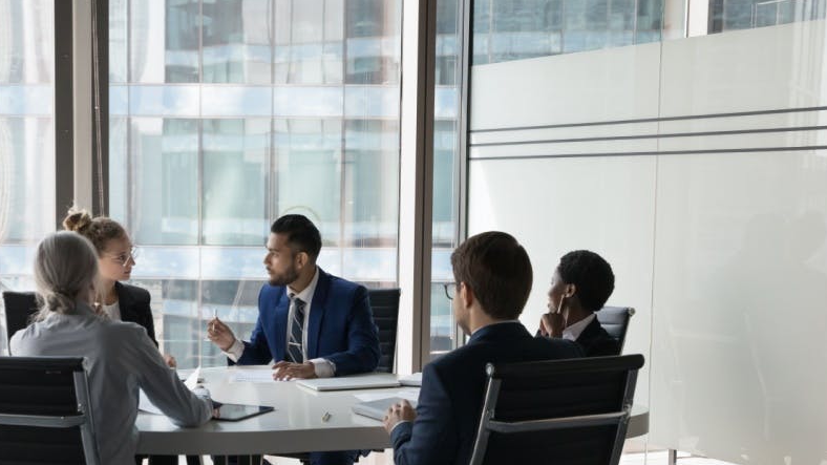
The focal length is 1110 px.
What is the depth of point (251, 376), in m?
4.03
